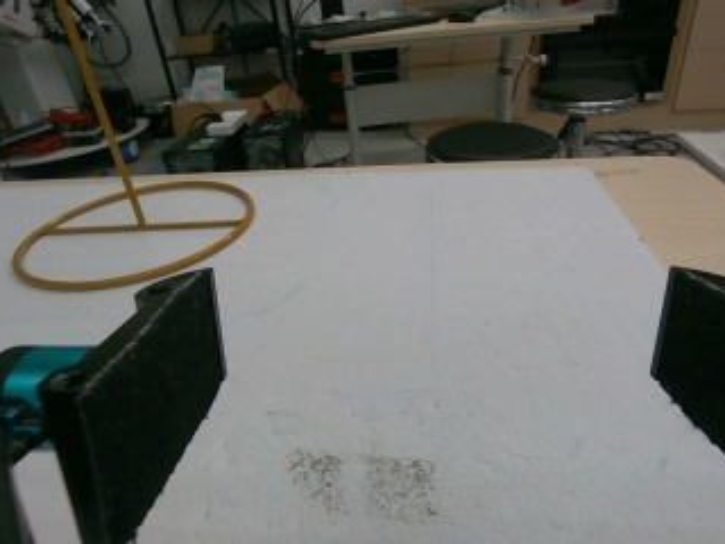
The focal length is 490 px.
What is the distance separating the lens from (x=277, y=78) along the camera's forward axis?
2738mm

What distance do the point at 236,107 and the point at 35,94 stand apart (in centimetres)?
104.2

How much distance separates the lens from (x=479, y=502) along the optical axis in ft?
0.51

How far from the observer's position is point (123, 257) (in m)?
0.32

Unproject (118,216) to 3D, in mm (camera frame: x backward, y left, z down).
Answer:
(-382, 185, -42)

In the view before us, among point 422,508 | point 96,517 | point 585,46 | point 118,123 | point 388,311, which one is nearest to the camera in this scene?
point 96,517

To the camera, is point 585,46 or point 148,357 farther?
point 585,46

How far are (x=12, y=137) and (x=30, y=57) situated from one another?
1.418ft

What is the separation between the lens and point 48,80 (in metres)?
2.63

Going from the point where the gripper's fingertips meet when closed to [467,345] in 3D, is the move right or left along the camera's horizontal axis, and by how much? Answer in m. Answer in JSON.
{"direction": "right", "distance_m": 0.033}

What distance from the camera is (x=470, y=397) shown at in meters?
0.19

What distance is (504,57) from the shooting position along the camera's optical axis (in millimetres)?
1636

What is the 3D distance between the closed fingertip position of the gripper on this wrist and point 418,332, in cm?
12.1

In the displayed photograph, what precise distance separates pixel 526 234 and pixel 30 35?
9.252 feet

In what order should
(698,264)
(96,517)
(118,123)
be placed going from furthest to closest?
(118,123) → (698,264) → (96,517)

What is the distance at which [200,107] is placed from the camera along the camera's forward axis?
8.100ft

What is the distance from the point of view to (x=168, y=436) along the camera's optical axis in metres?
0.08

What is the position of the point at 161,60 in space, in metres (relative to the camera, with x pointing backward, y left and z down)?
(-2.811, 1.125, -1.194)

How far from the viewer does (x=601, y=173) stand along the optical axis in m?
0.42

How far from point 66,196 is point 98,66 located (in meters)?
3.12

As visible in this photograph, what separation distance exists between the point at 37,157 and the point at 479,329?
2780 millimetres

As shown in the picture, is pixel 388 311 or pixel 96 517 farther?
pixel 388 311

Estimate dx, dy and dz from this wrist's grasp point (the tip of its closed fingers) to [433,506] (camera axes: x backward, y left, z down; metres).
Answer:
(-0.043, -0.009, 0.068)

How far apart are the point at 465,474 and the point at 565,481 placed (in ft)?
0.10

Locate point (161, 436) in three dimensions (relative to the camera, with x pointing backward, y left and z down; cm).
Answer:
(-7.7, 3.1, 2.5)

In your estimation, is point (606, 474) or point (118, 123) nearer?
point (606, 474)

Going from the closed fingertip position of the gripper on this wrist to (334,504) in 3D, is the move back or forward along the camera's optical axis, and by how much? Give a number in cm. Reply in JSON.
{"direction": "forward", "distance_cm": 4.8}
